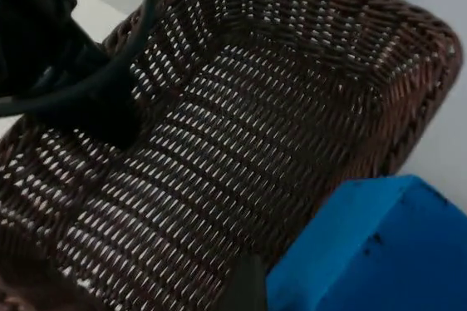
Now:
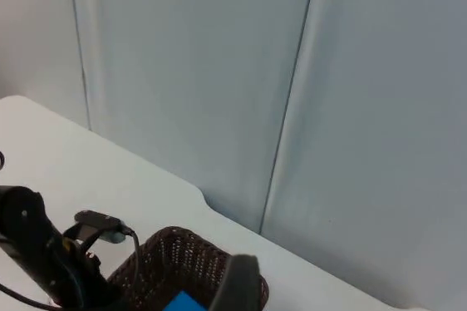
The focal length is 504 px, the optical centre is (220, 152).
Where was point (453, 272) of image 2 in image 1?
out of view
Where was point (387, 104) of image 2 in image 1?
out of view
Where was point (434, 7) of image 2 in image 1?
out of view
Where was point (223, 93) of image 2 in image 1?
out of view
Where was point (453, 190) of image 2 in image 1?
out of view
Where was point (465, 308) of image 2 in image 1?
out of view
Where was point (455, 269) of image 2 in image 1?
out of view
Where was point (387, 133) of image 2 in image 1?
out of view
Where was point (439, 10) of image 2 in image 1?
out of view
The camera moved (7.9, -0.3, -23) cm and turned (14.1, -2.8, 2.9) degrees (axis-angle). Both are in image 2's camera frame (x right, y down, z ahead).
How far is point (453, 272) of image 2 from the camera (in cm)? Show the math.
Match in image 1: out of view, so can't triangulate
Depth by eye ≈ 71.4 cm
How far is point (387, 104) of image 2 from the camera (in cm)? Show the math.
Match in image 1: out of view, so can't triangulate
Depth by eye ≈ 61.6 cm
